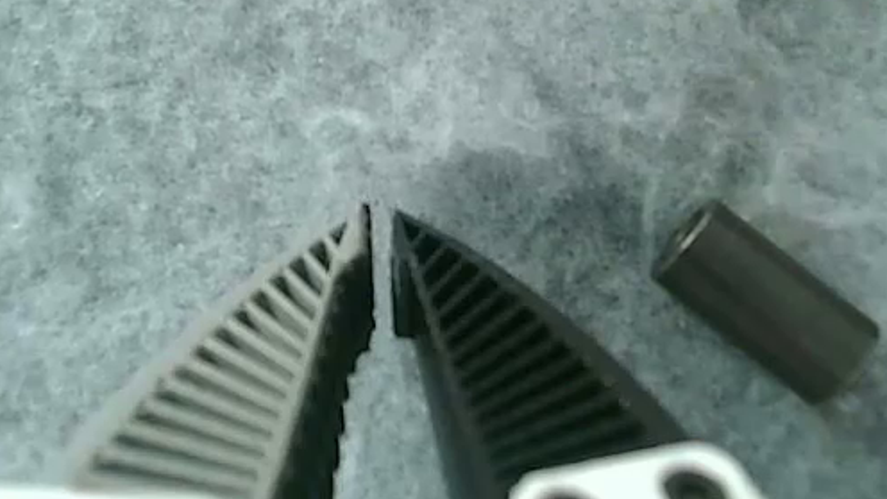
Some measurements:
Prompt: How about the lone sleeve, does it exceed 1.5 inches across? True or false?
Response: false

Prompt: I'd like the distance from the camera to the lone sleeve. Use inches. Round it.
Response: Close to 5 inches.

